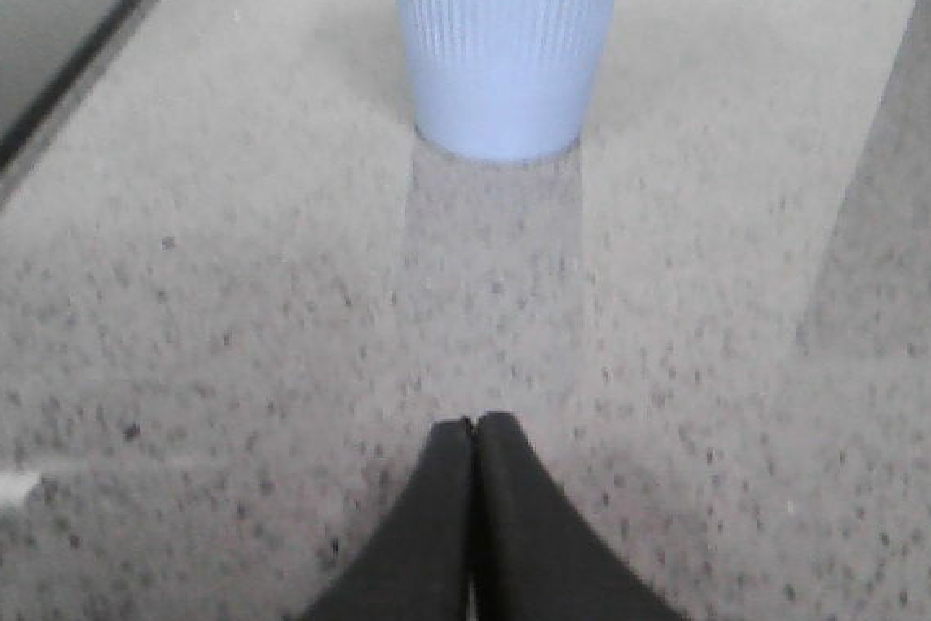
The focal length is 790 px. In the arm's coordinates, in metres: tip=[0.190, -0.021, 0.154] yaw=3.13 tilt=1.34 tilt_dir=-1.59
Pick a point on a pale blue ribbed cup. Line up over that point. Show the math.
Pale blue ribbed cup: at (507, 20)
Spot straight below the gripper: (481, 606)
Gap right in the picture ≈ 0.010 m
Gap up in the picture ≈ 0.139 m
Picture right, in the arm's axes = (cos(yaw), sin(yaw)) = (cos(3.13), sin(3.13)) = (-1.000, 0.012)
Picture up, in the arm's axes = (-sin(yaw), cos(yaw)) = (-0.012, -1.000)
Move = gap right × picture right + gap up × picture up = 0.010 × (-1.000, 0.012) + 0.139 × (-0.012, -1.000) = (-0.012, -0.139) m
New position = tip + move = (0.190, -0.021) + (-0.012, -0.139) = (0.178, -0.160) m
Distance to move = √((-0.012)² + (-0.139)²) = 0.140 m
Lined up already (within 0.02 m)? 0.140 ≥ 0.02, so no
